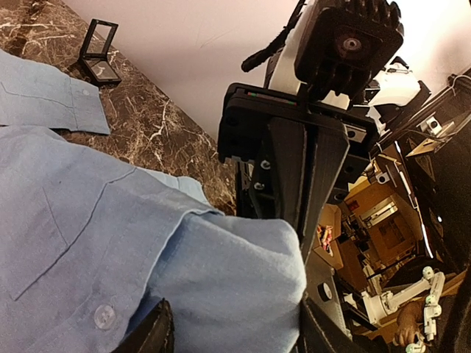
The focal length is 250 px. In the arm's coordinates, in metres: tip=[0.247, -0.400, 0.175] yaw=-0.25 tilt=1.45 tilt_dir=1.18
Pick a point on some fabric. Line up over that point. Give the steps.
Fabric: at (40, 95)
Going straight down, the gripper lands at: (235, 311)
Error right in the picture ≈ -0.200 m
Error up in the picture ≈ 0.220 m
Picture right, in the arm's axes = (cos(yaw), sin(yaw)) = (cos(-0.25), sin(-0.25)) = (0.969, -0.247)
Picture up, in the arm's axes = (-sin(yaw), cos(yaw)) = (0.247, 0.969)
Move = error right · picture right + error up · picture up = -0.200 · (0.969, -0.247) + 0.220 · (0.247, 0.969) = (-0.139, 0.263) m
New position = tip + move = (0.247, -0.400) + (-0.139, 0.263) = (0.108, -0.137) m
Distance to move = √((-0.139)² + 0.263²) = 0.297 m
Lined up before the move (within 0.02 m)? 0.297 ≥ 0.02, so no
